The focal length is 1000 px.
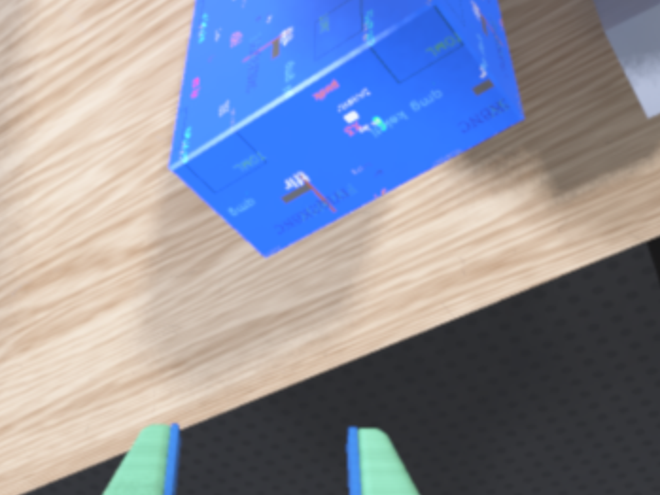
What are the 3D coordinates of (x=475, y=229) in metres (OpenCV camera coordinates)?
(0.056, -0.007, 0.393)

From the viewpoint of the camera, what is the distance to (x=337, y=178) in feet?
0.82

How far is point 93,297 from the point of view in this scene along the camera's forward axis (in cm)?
41.8

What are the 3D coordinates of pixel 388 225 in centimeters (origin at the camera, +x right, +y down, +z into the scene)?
(2.2, -0.8, 39.1)

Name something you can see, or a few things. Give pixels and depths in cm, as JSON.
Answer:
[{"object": "box", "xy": [343, 53], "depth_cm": 22.8}]

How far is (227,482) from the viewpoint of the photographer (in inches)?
63.43

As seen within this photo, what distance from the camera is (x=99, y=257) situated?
401 millimetres

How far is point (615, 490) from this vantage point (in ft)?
5.32

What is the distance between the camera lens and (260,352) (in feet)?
1.45

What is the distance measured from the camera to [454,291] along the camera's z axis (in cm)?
41.7

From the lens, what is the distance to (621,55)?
298mm

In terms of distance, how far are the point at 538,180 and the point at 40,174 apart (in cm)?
18.5
